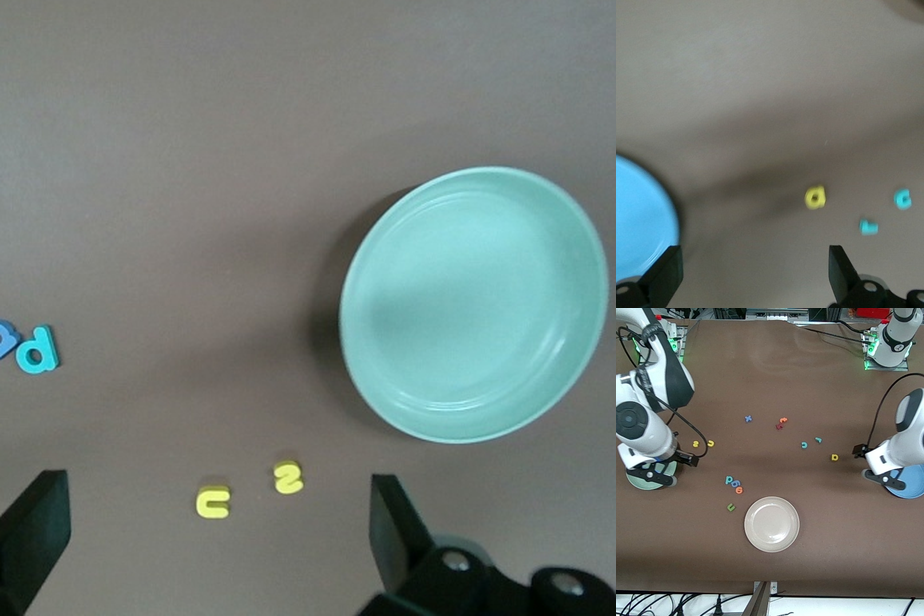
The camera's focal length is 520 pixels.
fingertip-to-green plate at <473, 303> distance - 28.1 centimetres.
